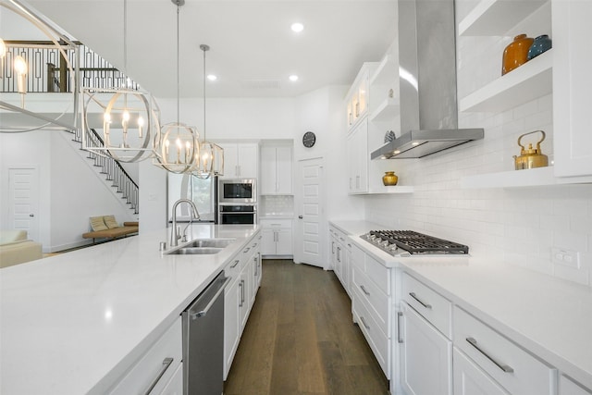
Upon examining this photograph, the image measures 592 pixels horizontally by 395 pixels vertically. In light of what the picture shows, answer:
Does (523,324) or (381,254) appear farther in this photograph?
(381,254)

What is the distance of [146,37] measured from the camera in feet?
11.6

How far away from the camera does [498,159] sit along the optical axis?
66.0 inches

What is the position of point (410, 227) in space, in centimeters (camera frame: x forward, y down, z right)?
(295, 32, 124)

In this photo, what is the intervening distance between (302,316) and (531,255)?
223 centimetres

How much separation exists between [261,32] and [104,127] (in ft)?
7.93

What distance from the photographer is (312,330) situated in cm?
271

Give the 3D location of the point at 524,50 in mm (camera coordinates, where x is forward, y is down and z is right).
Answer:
(1258, -684, 1060)

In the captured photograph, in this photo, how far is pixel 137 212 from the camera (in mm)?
9344

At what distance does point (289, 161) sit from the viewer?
20.2 feet

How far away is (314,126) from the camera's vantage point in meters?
5.25

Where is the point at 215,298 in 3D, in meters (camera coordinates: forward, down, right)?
(1.43, 0.53, -0.42)

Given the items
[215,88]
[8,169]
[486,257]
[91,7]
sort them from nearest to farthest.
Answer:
1. [486,257]
2. [91,7]
3. [215,88]
4. [8,169]

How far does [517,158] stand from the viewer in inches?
50.8

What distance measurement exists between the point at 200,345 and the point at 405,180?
8.68ft

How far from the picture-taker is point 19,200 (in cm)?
664

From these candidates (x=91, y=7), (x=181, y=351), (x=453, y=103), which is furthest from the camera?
(x=91, y=7)

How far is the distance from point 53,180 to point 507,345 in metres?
8.96

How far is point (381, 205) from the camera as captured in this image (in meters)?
3.93

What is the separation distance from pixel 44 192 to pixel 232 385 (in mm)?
7563

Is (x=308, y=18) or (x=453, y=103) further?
(x=308, y=18)

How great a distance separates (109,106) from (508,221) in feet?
8.65

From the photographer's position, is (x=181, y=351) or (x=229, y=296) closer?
(x=181, y=351)
